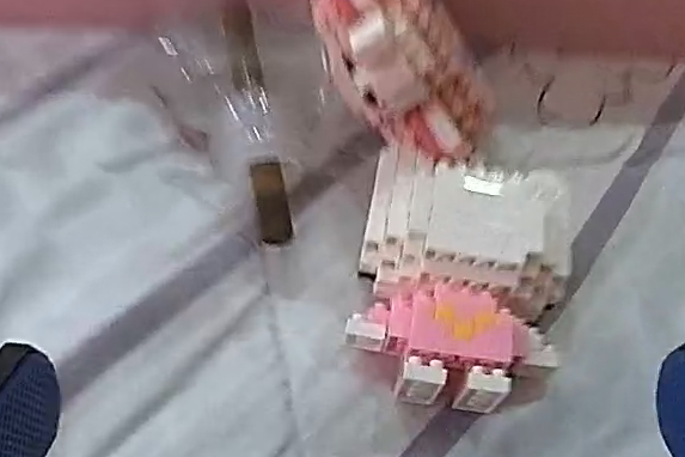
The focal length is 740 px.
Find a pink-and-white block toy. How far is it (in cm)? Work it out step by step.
Pixel: (460, 341)
Edge pixels: (395, 393), (499, 300)
Apparent span = √((499 − 395)² + (393 − 300)²) = 140 px
Actual span ≈ 2.6 cm
Depth = focal length × actual span / apparent span = 740 × 2.6 / 140 = 13.7 cm
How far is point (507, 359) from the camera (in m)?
0.131
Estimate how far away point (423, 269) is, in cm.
14.2
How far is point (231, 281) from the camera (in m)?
0.152
